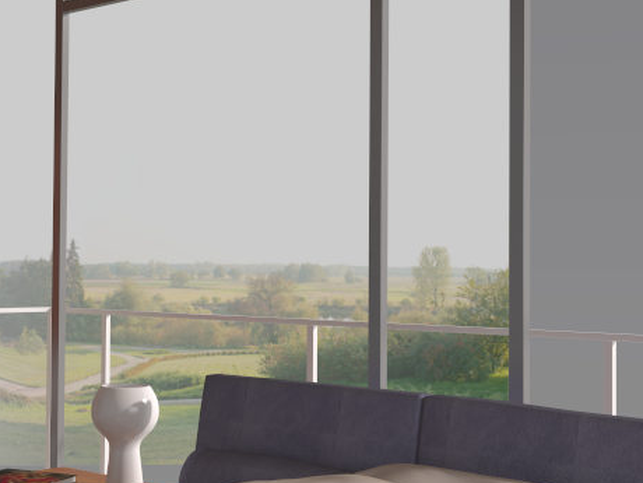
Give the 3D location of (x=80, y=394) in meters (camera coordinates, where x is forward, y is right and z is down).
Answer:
(22.40, -4.40, 2.79)

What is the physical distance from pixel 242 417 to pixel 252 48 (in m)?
19.8

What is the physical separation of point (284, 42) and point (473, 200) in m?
4.66

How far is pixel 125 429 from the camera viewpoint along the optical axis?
397cm

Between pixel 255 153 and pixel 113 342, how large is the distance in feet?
14.3

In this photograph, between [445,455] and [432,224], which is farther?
[432,224]

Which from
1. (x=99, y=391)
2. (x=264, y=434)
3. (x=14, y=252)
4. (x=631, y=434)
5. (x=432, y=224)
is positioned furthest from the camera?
(x=432, y=224)

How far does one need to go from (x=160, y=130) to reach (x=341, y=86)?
11.6 ft

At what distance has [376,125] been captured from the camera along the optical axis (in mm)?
4049

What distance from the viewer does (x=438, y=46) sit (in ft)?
78.0

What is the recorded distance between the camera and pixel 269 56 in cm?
2318

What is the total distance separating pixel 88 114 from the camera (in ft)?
73.9

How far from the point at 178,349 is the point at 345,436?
766 inches

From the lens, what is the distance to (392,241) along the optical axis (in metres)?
23.5

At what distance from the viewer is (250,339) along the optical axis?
23.0 meters

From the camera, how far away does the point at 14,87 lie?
2229 centimetres

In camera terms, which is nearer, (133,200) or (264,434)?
(264,434)

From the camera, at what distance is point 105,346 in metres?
6.07

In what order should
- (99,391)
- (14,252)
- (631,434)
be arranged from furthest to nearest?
(14,252), (99,391), (631,434)

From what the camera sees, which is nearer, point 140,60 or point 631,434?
point 631,434

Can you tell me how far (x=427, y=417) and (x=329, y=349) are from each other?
20.0 meters

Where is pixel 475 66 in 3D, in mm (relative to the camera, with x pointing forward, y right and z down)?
(23922, 2919, -3326)

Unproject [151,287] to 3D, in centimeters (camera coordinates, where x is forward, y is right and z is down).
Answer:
(2269, -313, 85)
